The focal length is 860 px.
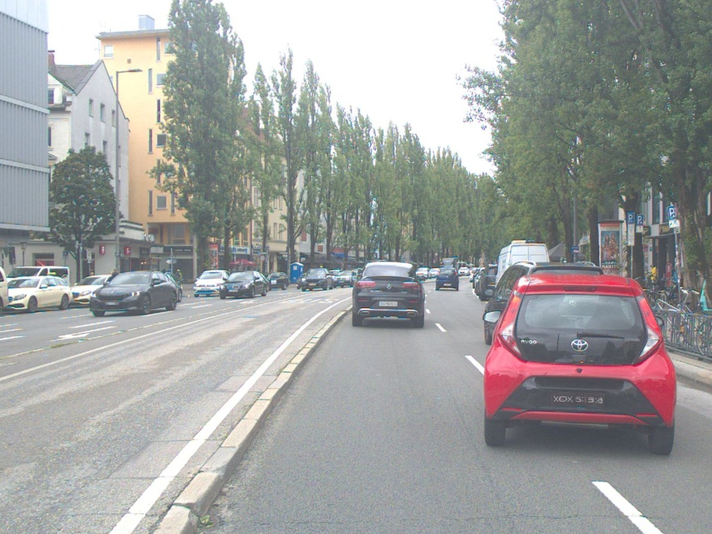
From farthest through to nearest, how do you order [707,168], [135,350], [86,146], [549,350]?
[86,146]
[707,168]
[135,350]
[549,350]

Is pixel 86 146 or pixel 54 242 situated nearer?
pixel 54 242

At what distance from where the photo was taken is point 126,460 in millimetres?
6550

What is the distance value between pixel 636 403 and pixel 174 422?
13.6 ft

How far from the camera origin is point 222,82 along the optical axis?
245 ft

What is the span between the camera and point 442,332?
20.5m

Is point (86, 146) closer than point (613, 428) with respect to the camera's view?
No

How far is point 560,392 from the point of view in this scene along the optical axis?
22.6 ft

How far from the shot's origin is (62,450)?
6.87m

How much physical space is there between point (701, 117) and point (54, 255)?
202 feet

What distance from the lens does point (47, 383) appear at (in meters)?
10.6

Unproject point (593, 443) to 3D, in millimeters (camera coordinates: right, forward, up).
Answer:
(1934, 6874, -1371)

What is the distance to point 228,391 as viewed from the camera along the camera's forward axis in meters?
9.79

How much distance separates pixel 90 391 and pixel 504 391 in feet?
17.1

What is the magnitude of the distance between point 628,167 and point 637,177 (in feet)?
7.34

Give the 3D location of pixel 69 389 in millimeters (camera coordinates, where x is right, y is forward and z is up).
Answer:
(-3304, 10124, -1347)

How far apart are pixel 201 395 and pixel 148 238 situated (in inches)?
2880

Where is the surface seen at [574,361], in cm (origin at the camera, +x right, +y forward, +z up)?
(180, 694, -74)

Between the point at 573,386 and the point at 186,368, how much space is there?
6690 mm

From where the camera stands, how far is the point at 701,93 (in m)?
24.8

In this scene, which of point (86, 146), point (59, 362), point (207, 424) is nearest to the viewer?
point (207, 424)

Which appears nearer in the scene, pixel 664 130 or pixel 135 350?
pixel 135 350

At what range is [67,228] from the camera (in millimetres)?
72609
